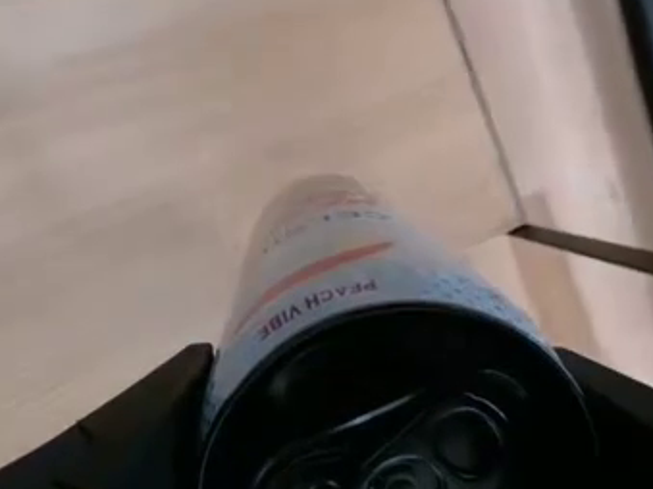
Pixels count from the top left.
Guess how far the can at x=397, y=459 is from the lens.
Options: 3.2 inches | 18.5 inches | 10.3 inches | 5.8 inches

3.2 inches

